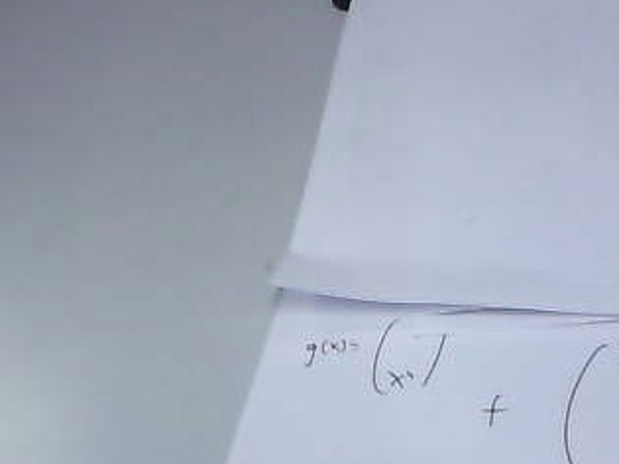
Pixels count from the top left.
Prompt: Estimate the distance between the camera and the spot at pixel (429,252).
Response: Around 24.4 centimetres

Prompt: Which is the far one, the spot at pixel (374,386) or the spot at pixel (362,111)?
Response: The spot at pixel (362,111)

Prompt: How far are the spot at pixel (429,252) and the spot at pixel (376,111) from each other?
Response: Around 6.5 centimetres

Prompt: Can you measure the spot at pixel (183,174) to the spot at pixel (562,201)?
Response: Around 11.9 centimetres

